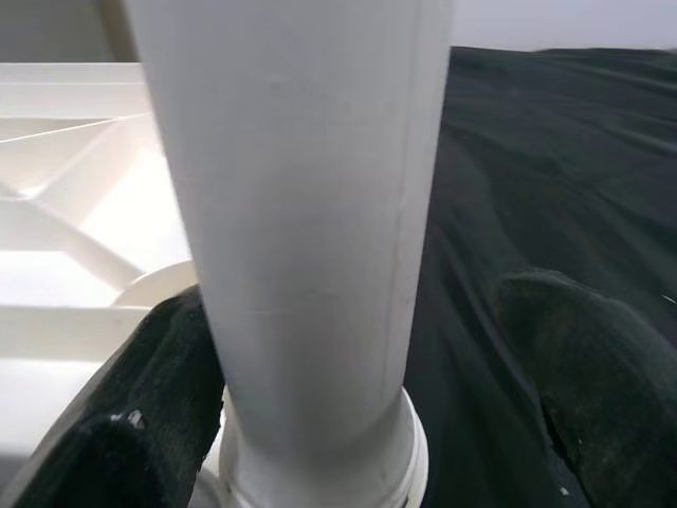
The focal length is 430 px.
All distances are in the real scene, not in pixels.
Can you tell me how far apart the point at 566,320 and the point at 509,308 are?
0.056 ft

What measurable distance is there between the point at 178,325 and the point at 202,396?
0.012 metres

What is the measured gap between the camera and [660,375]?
0.197ft

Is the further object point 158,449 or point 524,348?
point 524,348

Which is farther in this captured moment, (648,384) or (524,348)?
(524,348)

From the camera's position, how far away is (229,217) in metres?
0.055

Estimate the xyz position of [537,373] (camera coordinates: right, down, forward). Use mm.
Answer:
(39, 24, 82)

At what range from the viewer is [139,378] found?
2.45 inches

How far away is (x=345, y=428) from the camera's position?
7.2 centimetres

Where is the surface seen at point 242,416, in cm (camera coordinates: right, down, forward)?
(-1.7, 3.0, 7.6)

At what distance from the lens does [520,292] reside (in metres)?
0.091

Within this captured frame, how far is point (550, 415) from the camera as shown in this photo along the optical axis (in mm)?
78

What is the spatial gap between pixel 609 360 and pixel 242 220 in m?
0.059

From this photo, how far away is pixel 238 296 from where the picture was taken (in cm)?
6.0

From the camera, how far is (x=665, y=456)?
0.057 meters

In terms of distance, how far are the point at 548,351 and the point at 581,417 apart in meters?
0.013

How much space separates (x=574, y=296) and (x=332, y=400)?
0.047 meters

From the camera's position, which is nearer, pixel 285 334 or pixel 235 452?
pixel 285 334

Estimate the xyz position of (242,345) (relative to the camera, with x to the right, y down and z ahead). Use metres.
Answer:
(-0.015, 0.015, 0.066)

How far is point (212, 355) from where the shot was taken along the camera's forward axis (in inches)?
2.84
